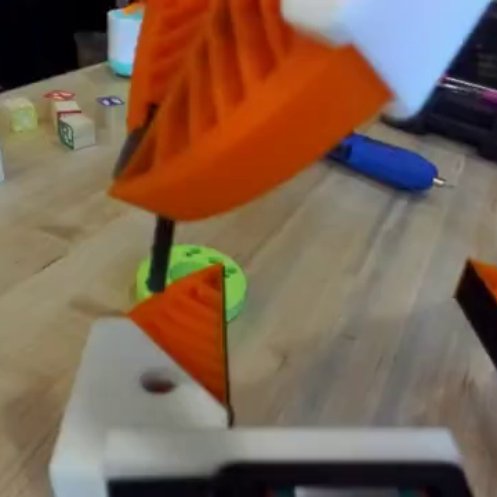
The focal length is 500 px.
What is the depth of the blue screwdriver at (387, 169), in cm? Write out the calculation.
Physical span ≈ 4.5 cm
Edges: (382, 182), (396, 146)
Span in the image = √((396 − 382)² + (182 − 146)²) = 39 px
Distance = focal length × physical span ÷ span in the image = 500 × 4.5 ÷ 39 = 57.7 cm
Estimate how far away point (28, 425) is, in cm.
30.4
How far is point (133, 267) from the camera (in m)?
0.436
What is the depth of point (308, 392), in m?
0.351
